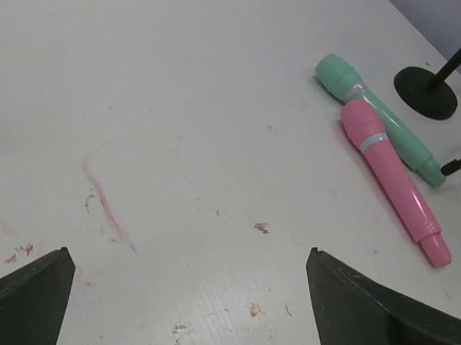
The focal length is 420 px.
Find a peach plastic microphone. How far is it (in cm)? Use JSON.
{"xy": [363, 124], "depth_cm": 53.6}
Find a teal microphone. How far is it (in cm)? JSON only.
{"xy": [335, 73], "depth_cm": 58.3}
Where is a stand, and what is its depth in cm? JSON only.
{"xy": [424, 91], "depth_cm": 66.3}
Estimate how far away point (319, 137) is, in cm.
54.9
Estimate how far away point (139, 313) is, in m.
0.358
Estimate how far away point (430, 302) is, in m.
0.456
